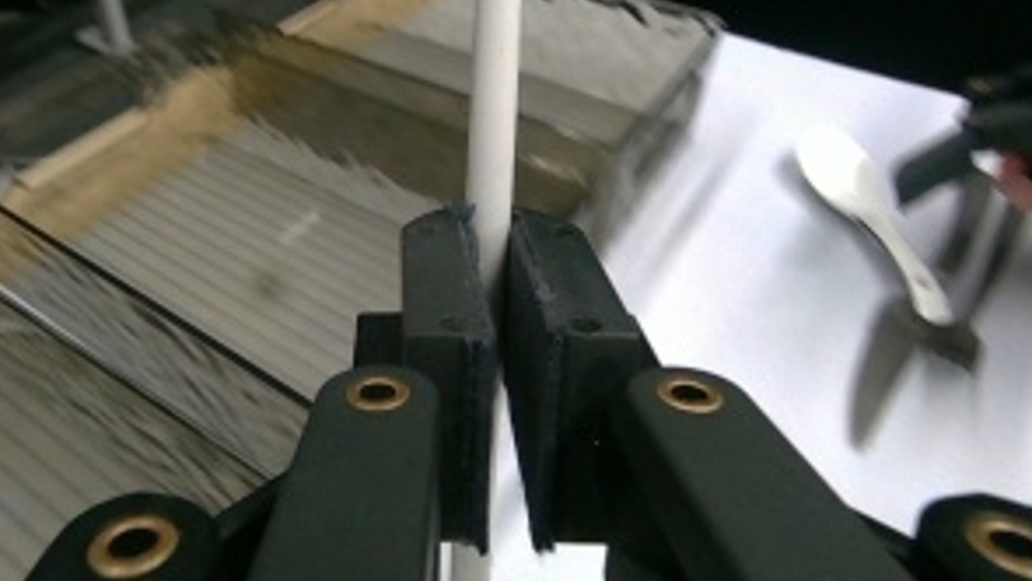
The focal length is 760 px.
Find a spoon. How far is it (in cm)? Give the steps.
Position in the image: (837, 169)
Edge pixels: (808, 133), (949, 302)
Apparent size = √((949 − 808)² + (302 − 133)²) = 220 px
Actual size ≈ 11.8 cm
Distance from the camera = focal length × actual size ÷ apparent size = 760 × 11.8 ÷ 220 = 40.8 cm
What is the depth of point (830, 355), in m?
0.35
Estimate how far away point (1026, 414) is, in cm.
32.3
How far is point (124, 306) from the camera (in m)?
0.28
